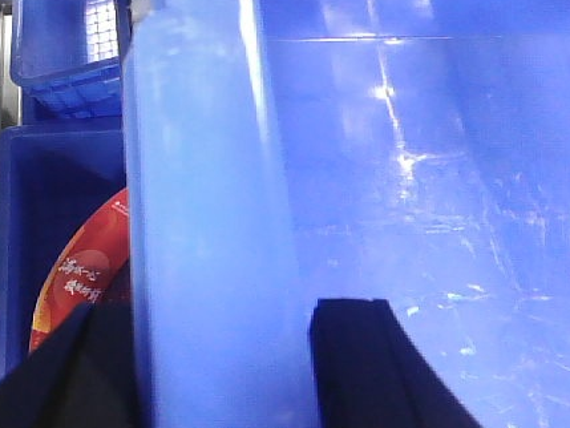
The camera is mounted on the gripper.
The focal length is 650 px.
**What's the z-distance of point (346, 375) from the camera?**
88 millimeters.

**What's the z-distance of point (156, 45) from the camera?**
106 millimeters.

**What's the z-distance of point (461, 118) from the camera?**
311 millimeters.

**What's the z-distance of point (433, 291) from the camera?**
282 millimeters.

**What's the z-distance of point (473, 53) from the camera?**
324 millimeters.

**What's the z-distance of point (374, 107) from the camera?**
304 millimeters.

